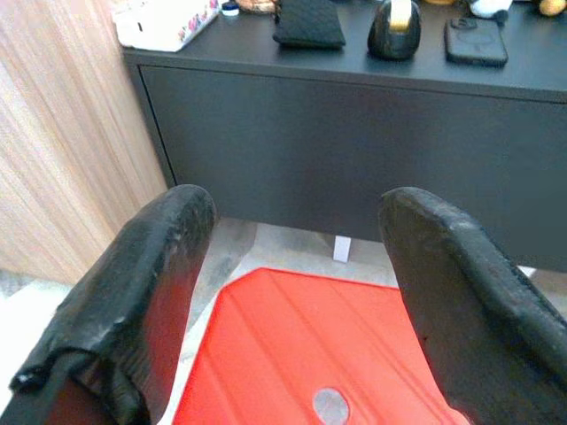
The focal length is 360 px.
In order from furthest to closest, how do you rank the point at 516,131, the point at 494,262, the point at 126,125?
the point at 126,125
the point at 516,131
the point at 494,262

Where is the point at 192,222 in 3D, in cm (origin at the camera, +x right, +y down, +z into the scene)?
(-2.0, 0.4, 8.1)

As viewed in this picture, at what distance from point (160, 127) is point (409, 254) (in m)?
0.619

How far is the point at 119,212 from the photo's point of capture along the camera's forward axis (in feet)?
1.989

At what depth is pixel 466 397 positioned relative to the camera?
0.216 feet

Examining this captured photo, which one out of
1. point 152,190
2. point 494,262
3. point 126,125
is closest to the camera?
point 494,262

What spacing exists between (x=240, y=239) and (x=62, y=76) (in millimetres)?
654

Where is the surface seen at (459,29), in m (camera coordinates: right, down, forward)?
(0.273, -0.272, 0.550)

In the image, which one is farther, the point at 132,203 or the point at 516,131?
the point at 132,203

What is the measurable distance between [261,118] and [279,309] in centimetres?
32.1

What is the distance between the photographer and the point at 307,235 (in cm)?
103.8

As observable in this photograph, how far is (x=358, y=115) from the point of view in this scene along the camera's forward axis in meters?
0.530

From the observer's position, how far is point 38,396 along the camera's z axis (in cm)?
5.4

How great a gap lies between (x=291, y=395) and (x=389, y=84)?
0.400m

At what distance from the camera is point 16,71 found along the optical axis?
0.400 metres

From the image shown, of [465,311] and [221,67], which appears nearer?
[465,311]

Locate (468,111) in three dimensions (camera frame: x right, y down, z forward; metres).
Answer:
(0.253, -0.129, 0.487)

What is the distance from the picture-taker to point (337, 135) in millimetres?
562

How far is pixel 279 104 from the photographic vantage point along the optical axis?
54.7 cm

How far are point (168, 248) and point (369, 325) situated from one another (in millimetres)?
325

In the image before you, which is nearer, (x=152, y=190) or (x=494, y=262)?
(x=494, y=262)

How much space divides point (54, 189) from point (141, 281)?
587 mm

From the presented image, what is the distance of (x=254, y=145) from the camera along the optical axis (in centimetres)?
61.3
